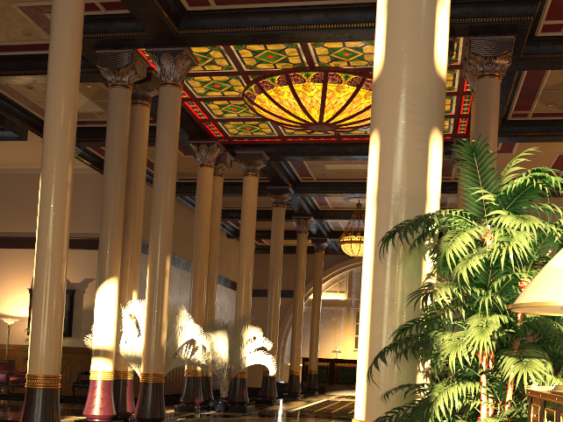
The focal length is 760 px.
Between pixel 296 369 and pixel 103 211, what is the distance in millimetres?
13386

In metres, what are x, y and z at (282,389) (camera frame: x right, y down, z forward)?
(0.16, 7.01, 29.47)

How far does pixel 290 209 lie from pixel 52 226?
1729 cm

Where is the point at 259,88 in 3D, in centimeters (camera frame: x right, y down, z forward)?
(-43, -213, 1411)

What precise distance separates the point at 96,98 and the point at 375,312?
1308 centimetres

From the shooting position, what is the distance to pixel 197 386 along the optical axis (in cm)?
1604

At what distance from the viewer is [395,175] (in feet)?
11.7

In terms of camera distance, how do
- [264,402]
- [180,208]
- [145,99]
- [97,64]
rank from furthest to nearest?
1. [180,208]
2. [264,402]
3. [145,99]
4. [97,64]

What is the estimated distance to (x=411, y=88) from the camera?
365cm

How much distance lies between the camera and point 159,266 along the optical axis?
1164cm

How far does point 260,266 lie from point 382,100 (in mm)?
30404

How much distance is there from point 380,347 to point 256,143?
14.7m

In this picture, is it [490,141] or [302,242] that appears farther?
[302,242]

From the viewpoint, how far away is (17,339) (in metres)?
20.9

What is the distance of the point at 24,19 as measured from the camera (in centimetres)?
1225

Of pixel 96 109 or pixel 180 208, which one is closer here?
pixel 96 109

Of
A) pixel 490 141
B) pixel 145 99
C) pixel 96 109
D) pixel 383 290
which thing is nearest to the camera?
pixel 383 290

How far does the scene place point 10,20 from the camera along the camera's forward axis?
1230cm

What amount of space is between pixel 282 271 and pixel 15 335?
14837mm

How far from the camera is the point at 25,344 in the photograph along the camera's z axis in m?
20.8

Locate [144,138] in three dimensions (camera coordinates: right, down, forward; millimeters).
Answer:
(-2302, -1173, 13092)

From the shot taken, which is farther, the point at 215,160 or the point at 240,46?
the point at 215,160

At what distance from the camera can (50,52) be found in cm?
877
